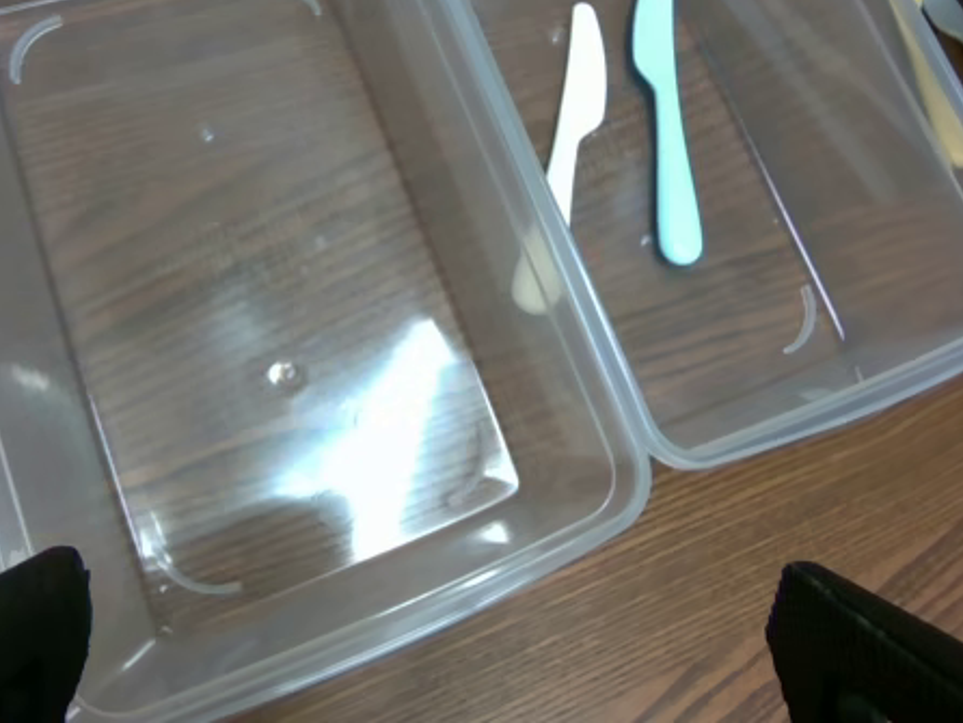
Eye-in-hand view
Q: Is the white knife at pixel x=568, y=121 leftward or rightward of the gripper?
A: right
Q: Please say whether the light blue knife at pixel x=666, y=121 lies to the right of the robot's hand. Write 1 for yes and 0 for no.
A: 1
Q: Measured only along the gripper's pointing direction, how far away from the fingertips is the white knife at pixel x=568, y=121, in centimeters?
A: 29.1 cm
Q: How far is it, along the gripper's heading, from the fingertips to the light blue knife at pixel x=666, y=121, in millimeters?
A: 302 mm
